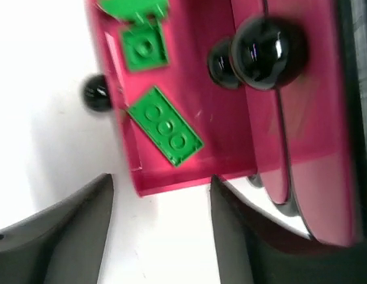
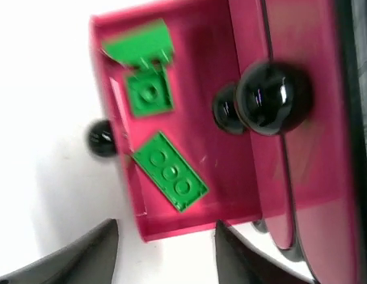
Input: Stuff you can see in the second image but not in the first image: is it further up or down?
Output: up
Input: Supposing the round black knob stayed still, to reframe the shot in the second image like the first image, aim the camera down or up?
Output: down
